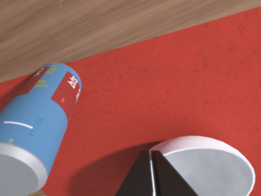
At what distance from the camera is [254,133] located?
292mm

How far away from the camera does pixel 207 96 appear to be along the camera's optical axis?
0.256 metres

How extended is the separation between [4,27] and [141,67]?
0.152m

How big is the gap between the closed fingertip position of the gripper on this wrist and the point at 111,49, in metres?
0.131

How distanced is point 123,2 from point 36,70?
5.00 inches

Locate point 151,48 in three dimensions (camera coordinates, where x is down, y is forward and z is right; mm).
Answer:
(-56, 219, 24)

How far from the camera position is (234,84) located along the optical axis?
247 mm

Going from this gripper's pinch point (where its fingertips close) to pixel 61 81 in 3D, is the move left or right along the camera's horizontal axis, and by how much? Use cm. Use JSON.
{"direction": "left", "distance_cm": 8.2}

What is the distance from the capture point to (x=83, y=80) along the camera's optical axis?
238 mm

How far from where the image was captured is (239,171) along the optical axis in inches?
11.21

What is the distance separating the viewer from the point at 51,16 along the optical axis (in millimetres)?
199

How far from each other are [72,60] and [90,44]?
0.029 metres

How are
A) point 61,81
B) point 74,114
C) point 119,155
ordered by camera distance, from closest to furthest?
point 61,81 → point 74,114 → point 119,155

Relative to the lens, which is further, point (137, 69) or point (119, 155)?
point (119, 155)

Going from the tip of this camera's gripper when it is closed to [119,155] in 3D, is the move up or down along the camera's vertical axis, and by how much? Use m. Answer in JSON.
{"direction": "down", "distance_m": 0.053}

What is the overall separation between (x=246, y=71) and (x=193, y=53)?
2.89 inches

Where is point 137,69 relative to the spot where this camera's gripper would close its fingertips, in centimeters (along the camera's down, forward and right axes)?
(-7.2, 9.8, -0.4)

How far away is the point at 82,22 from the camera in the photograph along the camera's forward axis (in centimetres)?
20.3

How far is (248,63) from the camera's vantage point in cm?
23.3

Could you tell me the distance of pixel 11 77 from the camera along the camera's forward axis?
9.17 inches

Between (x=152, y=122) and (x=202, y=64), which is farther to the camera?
(x=152, y=122)

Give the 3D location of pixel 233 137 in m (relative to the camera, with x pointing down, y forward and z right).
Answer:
(0.060, 0.296, 0.157)

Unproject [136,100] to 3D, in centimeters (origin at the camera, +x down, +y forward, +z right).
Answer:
(0.3, 25.5, 0.7)

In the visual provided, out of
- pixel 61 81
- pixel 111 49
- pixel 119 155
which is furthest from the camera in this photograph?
pixel 119 155

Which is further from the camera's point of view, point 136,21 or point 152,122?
point 152,122

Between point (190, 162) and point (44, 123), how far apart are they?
0.251m

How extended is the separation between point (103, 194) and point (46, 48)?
27.7cm
